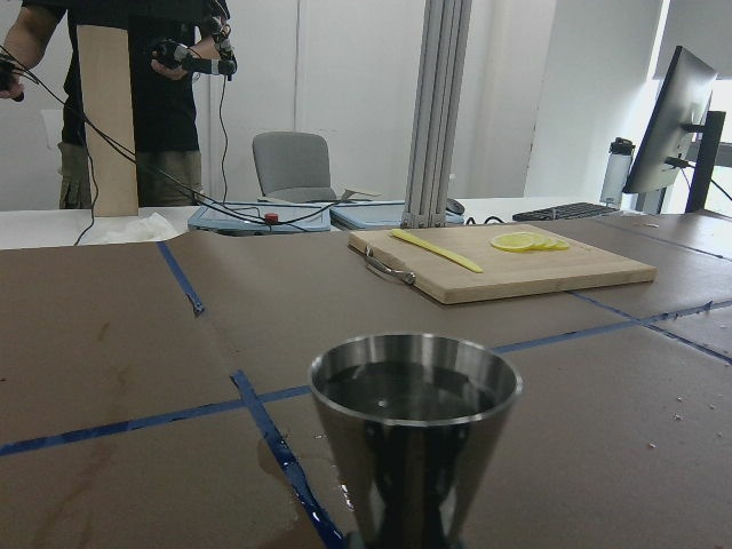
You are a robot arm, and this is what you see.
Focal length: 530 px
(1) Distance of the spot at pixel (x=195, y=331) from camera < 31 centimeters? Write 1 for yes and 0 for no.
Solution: 0
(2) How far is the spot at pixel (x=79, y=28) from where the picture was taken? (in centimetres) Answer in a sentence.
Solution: The spot at pixel (x=79, y=28) sits about 106.2 centimeters away.
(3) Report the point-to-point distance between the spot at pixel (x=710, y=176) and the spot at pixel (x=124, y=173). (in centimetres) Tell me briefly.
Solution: 140.0 centimeters
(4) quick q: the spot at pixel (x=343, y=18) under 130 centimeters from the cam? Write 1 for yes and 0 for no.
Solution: 0
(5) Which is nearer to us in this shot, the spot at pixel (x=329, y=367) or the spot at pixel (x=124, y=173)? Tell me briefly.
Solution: The spot at pixel (x=329, y=367), I think.
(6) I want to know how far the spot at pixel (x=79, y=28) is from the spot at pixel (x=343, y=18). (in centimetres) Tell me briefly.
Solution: Somewhere around 180.5 centimeters.
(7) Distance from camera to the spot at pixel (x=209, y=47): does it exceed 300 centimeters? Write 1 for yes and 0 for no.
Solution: 0
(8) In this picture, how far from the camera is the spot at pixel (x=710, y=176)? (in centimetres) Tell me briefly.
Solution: 131.6 centimeters.
